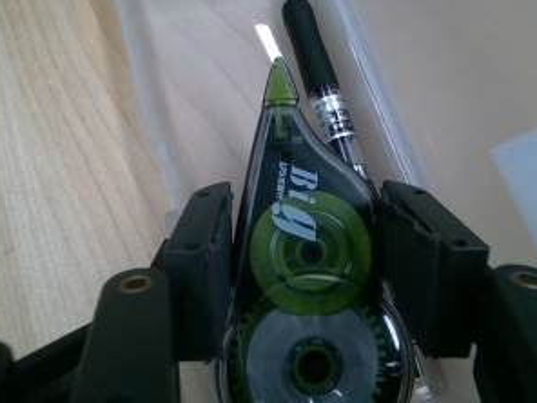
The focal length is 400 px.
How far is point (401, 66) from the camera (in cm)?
15.5
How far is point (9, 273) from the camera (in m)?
0.12
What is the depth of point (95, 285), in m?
0.12
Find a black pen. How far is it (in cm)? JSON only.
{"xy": [318, 73], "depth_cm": 13.4}
